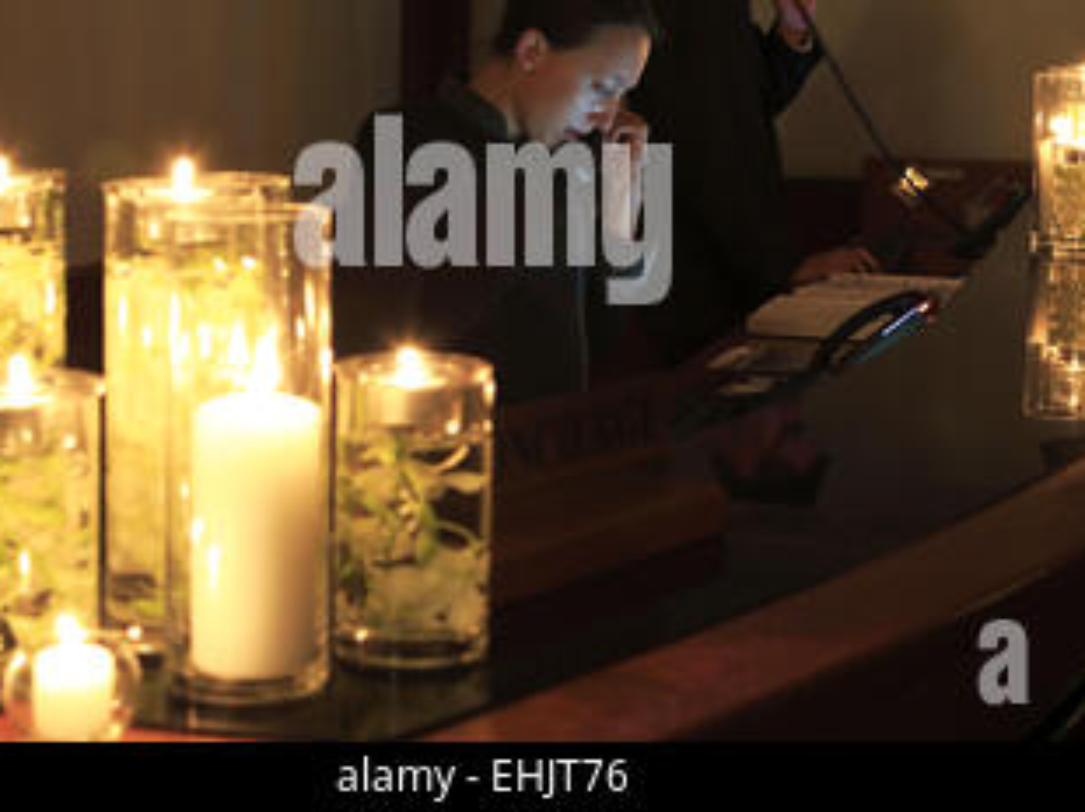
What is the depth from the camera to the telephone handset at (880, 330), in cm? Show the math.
Edges: (808, 369), (933, 292)
True size across the view ≈ 23.7 cm
Size in the image = √((933 - 808)² + (369 - 292)²) = 147 px
Focal length ≈ 1990 px
Depth = focal length × true size / size in the image = 1990 × 23.7 / 147 = 320.8 cm
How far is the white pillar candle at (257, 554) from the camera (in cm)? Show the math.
Edges: (259, 389), (255, 683)
True size across the view ≈ 18.6 cm
Size in the image = √((259 - 255)² + (683 - 389)²) = 294 px
Depth = focal length × true size / size in the image = 1990 × 18.6 / 294 = 125.9 cm
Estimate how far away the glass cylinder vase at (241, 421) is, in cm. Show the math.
Edges: (250, 208), (250, 703)
True size across the view ≈ 31.8 cm
Size in the image = 703 - 208 = 495 px
Depth = focal length × true size / size in the image = 1990 × 31.8 / 495 = 127.8 cm
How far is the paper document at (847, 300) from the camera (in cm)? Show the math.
Edges: (752, 334), (960, 278)
True size across the view ≈ 38.9 cm
Size in the image = √((960 - 752)² + (334 - 278)²) = 215 px
Depth = focal length × true size / size in the image = 1990 × 38.9 / 215 = 360.1 cm
